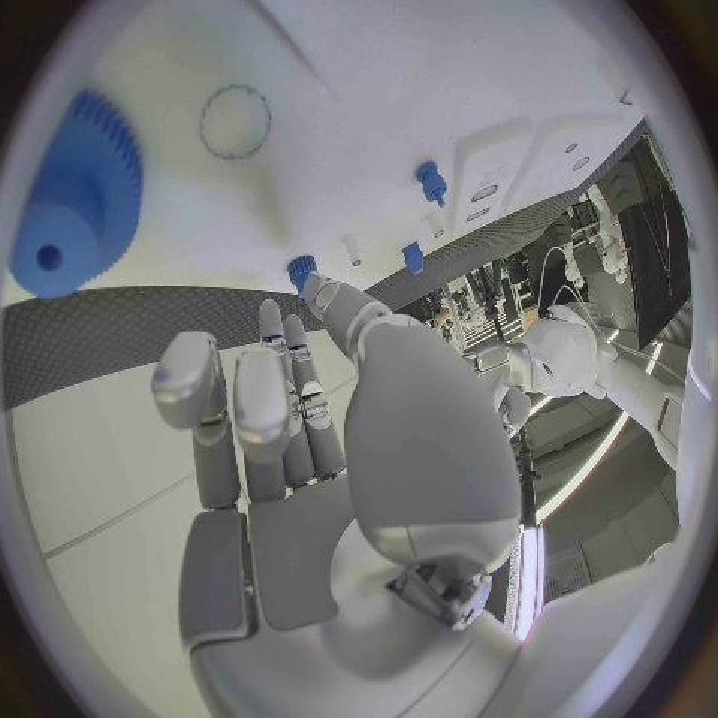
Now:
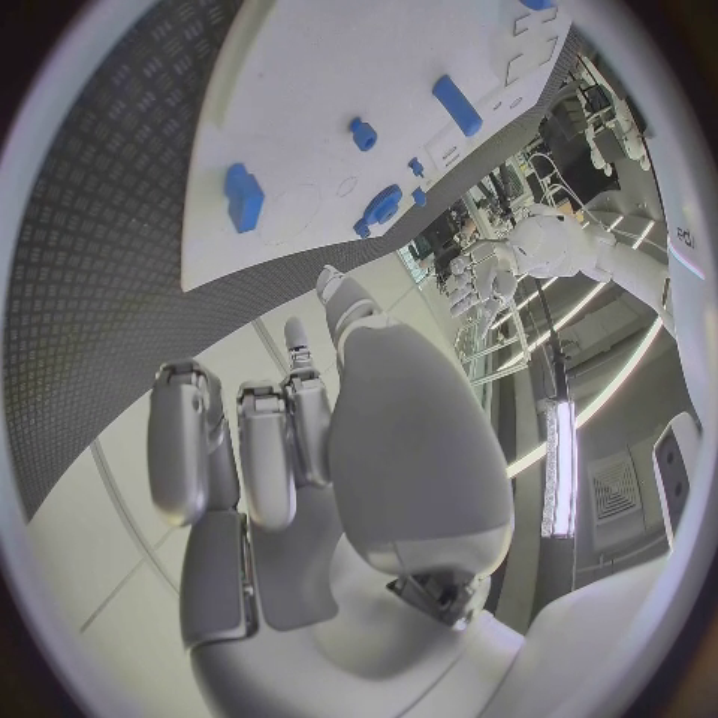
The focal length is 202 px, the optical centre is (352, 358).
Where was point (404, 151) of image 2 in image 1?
[425, 122]
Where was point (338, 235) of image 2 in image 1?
[258, 278]
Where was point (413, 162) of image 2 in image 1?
[431, 172]
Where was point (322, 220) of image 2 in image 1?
[194, 227]
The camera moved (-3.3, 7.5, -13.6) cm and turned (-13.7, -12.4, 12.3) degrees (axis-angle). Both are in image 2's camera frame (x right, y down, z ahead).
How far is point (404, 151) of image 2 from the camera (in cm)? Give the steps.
In image 1: (425, 122)
Lens distortion: too large to triangulate
Estimated depth: about 17.1 cm
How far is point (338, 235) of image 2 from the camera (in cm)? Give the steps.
In image 1: (258, 278)
Lens distortion: too large to triangulate
Estimated depth: about 27.3 cm
